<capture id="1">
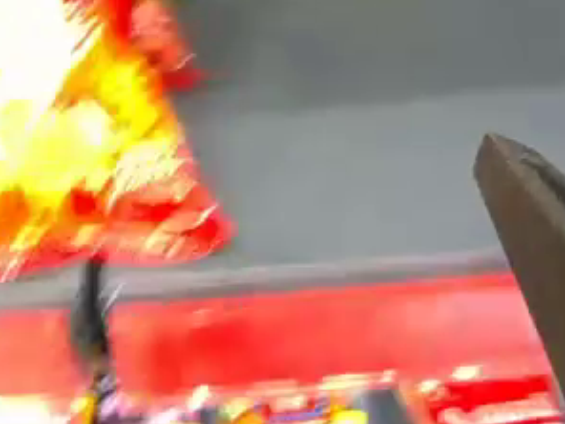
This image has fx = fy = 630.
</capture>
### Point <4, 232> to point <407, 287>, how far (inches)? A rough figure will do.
6

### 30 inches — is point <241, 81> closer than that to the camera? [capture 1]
yep

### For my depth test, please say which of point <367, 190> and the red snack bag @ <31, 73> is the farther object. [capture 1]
point <367, 190>

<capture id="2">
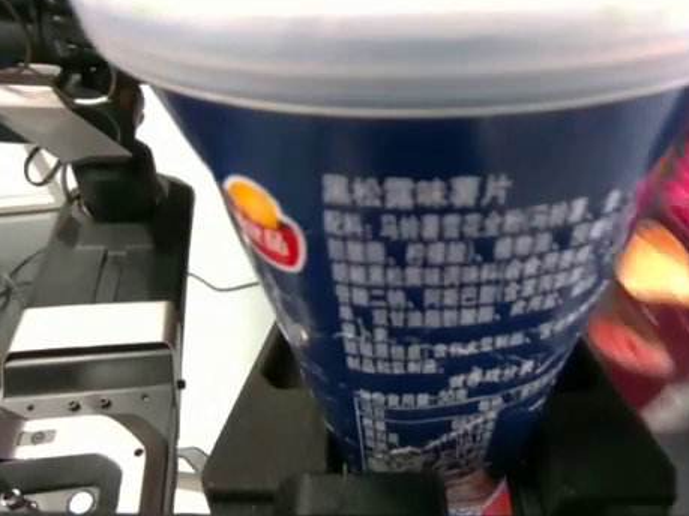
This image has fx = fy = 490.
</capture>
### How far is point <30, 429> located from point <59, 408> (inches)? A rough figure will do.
1

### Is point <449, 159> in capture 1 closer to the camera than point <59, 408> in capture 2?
yep

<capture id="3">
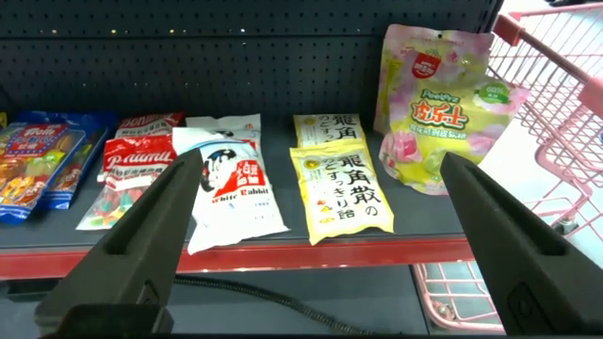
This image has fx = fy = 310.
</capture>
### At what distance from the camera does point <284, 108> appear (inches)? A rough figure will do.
23

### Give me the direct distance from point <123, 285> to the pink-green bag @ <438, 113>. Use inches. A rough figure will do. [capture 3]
17

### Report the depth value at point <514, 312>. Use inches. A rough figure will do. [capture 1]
10

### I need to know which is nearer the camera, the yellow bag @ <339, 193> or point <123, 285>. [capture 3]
point <123, 285>

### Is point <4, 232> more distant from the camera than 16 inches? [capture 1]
nope

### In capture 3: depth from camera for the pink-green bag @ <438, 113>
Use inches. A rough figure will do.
16

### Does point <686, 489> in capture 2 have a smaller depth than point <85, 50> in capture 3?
yep

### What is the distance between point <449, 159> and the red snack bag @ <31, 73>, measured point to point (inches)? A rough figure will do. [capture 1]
7

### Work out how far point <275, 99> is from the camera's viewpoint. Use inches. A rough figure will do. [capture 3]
22

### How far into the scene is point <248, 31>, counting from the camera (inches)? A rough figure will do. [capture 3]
19

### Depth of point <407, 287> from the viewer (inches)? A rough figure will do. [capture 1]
9

